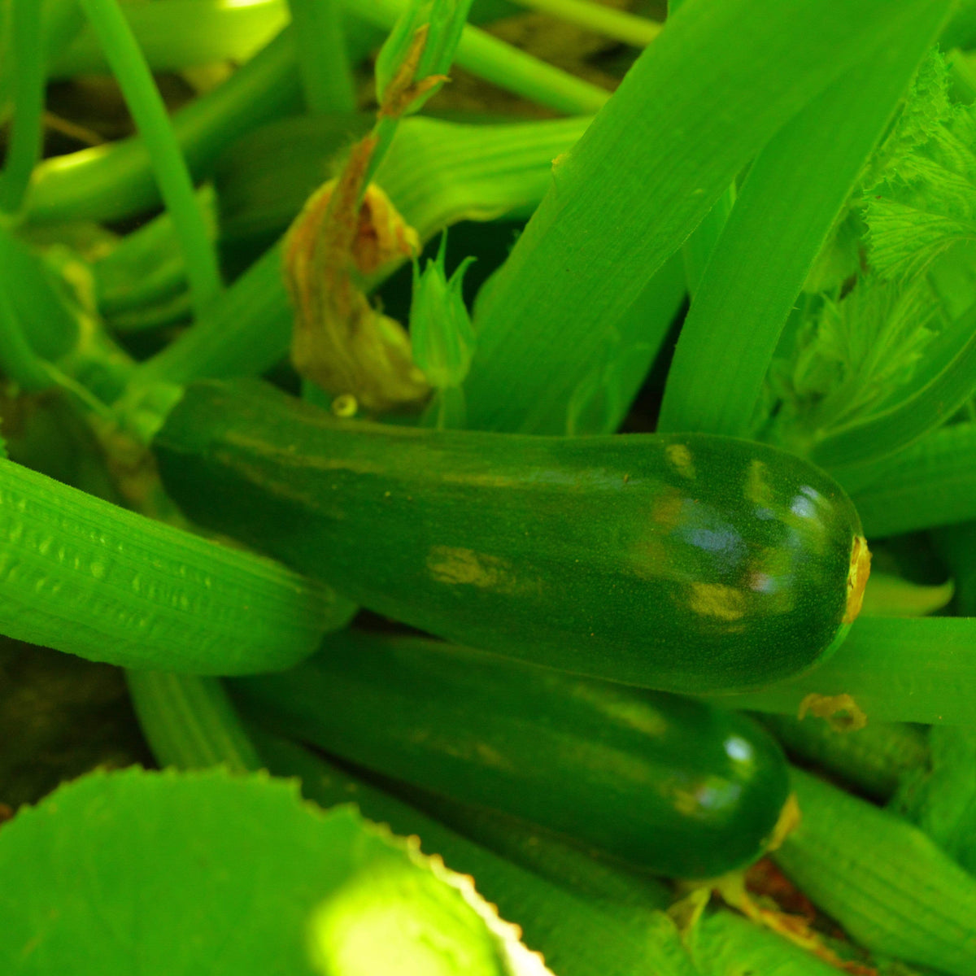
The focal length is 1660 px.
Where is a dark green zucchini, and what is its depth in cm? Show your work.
Position in the image: (540, 537)
Edge pixels: (159, 464), (857, 595)
Size in pixels = sqrt((857 - 159)**2 + (595 - 464)**2) = 710 px
Actual size ~ 18.3 cm
Depth = focal length * actual size / size in pixels = 1660 * 18.3 / 710 = 42.8 cm
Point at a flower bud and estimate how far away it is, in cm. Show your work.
Position in the image: (441, 322)
Edge pixels: (441, 238), (445, 386)
Size in pixels = sqrt((445 - 441)**2 + (386 - 238)**2) = 148 px
Actual size ~ 3.9 cm
Depth = focal length * actual size / size in pixels = 1660 * 3.9 / 148 = 43.7 cm
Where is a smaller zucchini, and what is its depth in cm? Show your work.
Position in the image: (540, 747)
Edge pixels: (235, 681), (777, 810)
Size in pixels = sqrt((777 - 235)**2 + (810 - 681)**2) = 557 px
Actual size ~ 16.3 cm
Depth = focal length * actual size / size in pixels = 1660 * 16.3 / 557 = 48.6 cm
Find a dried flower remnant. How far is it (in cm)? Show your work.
Position in the image: (341, 298)
Edge pixels: (355, 146), (362, 408)
Size in pixels = sqrt((362 - 355)**2 + (408 - 146)**2) = 262 px
Actual size ~ 7.8 cm
Depth = focal length * actual size / size in pixels = 1660 * 7.8 / 262 = 49.4 cm
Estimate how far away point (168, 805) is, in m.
0.375
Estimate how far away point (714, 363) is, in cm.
43.4
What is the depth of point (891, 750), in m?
0.533
